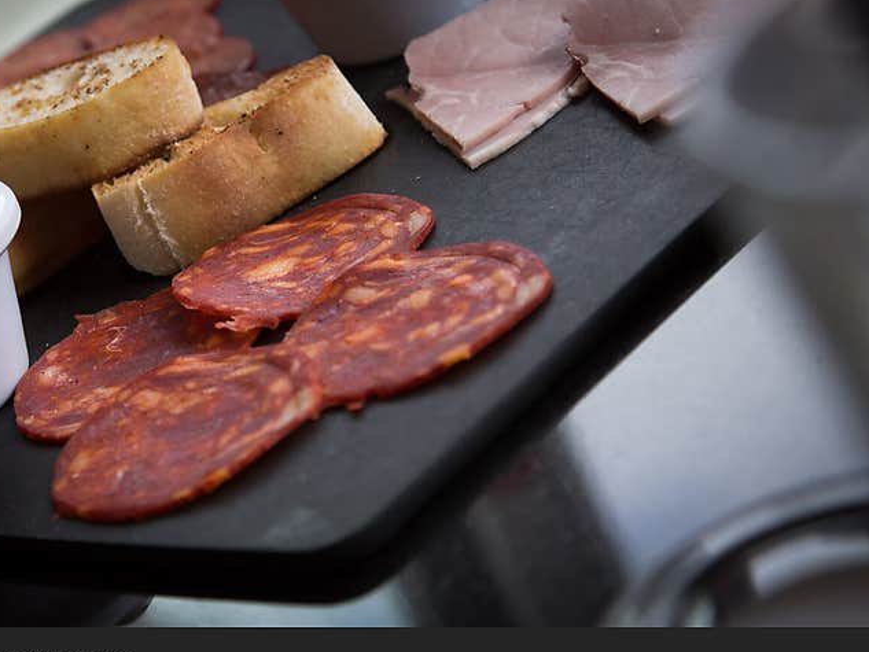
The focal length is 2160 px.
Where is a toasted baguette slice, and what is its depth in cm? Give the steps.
Position in the image: (240, 166)
Edge pixels: (117, 240), (358, 95)
Size in pixels = sqrt((358 - 117)^2 + (240 - 95)^2) = 281 px
Actual size: about 7.4 cm
Distance = focal length * actual size / size in pixels = 2160 * 7.4 / 281 = 56.9 cm
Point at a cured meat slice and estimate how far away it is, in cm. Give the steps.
Position in the image: (183, 431)
Edge pixels: (54, 497), (312, 368)
Size in pixels = sqrt((312 - 54)^2 + (497 - 368)^2) = 288 px
Actual size: about 6.3 cm
Distance = focal length * actual size / size in pixels = 2160 * 6.3 / 288 = 47.2 cm
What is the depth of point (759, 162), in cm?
33.3
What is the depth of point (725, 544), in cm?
38.7
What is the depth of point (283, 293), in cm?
51.1
